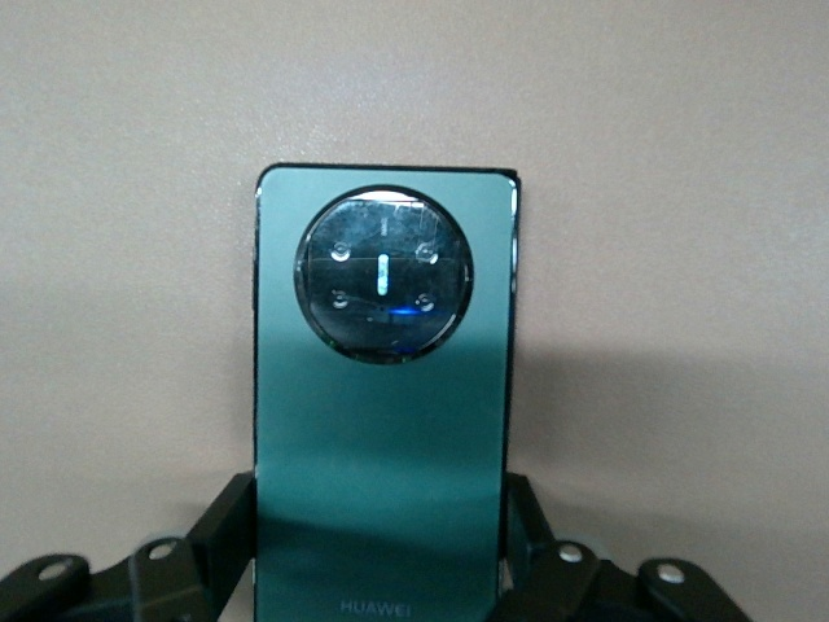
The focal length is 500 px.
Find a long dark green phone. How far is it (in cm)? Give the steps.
Pixel: (386, 262)
Endpoints: (255, 392), (507, 396)
Apparent size = sqrt((507 - 255)^2 + (396 - 392)^2) = 252 px
Actual size ≈ 6.9 cm
Distance = focal length * actual size / apparent size = 500 * 6.9 / 252 = 13.7 cm
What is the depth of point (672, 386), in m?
0.146
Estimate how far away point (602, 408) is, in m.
0.147
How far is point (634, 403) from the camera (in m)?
0.147
